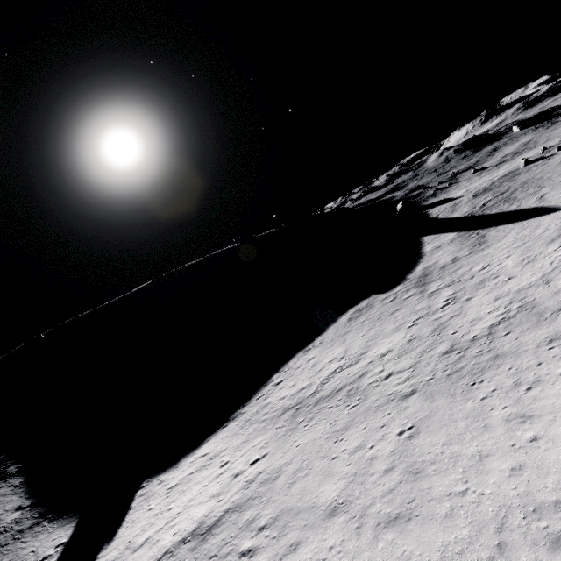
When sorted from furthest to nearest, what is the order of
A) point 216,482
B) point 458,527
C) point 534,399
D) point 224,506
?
1. point 216,482
2. point 224,506
3. point 534,399
4. point 458,527

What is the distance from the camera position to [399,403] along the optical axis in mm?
14203

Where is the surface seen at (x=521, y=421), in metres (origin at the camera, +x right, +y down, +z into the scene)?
(8.39, 4.89, 9.75)

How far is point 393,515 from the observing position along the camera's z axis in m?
9.15

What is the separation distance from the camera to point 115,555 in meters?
16.8

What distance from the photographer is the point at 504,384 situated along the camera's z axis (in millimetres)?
11688

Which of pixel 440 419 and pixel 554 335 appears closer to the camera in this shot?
pixel 440 419

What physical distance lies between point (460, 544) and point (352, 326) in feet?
71.2

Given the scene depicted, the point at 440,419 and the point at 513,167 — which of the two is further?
the point at 513,167

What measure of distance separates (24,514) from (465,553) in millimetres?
36119

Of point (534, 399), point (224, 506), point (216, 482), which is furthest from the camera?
point (216, 482)

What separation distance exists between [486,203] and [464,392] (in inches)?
1575

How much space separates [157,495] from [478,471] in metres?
21.6

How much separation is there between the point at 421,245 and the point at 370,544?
136 feet

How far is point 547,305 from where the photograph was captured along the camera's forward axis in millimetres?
15203

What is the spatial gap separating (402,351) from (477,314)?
17.4 ft

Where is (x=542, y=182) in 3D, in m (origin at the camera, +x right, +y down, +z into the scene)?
(33.23, -12.41, 35.62)

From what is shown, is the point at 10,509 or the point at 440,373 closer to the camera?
the point at 440,373

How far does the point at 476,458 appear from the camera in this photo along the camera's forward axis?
9.38 m

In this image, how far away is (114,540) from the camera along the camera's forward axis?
1828cm

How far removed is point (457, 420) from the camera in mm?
11281

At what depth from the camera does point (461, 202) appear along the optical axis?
1933 inches

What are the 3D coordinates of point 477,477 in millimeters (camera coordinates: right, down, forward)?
(6188, 6188, 8820)
